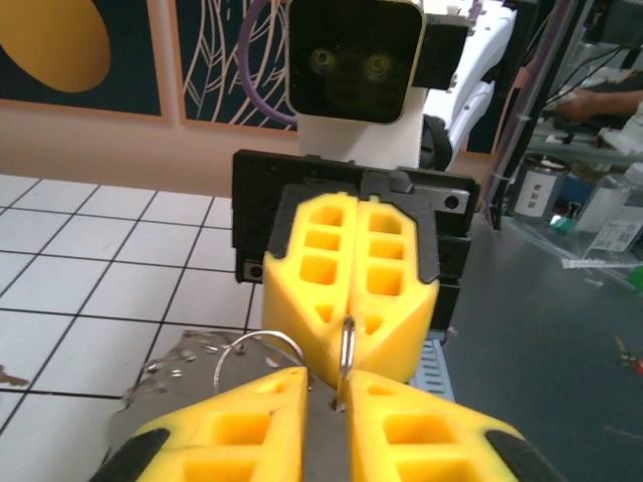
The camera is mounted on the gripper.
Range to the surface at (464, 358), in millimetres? 481 millimetres.
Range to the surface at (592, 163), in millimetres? 1086 millimetres.
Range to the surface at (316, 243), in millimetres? 124 millimetres.
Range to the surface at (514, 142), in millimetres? 666 millimetres.
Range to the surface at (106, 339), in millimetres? 446 millimetres.
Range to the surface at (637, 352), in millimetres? 517 millimetres.
